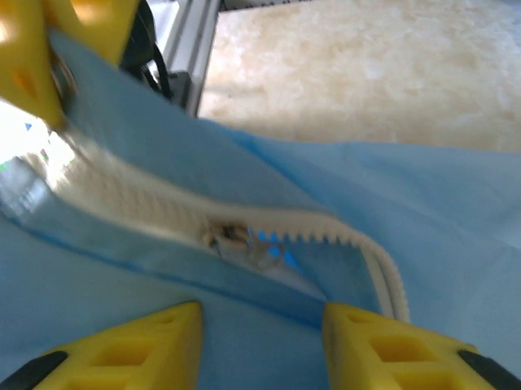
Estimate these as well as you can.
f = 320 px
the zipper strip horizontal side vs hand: Left
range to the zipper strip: 71 mm
